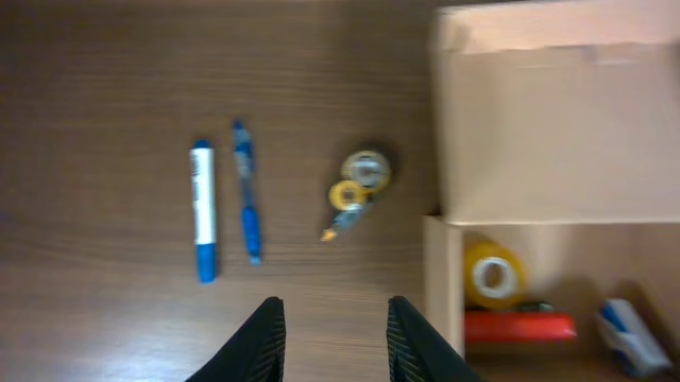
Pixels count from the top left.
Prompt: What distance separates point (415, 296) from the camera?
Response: 12.9 inches

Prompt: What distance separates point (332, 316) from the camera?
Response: 13.2 inches

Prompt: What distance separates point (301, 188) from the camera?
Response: 13.3 inches

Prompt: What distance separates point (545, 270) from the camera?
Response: 12.4 inches

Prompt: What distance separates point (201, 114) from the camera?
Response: 13.7 inches

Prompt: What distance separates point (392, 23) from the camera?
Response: 13.0 inches

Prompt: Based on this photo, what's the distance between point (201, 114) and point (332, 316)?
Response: 9.5 inches

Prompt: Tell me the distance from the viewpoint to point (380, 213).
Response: 13.0 inches

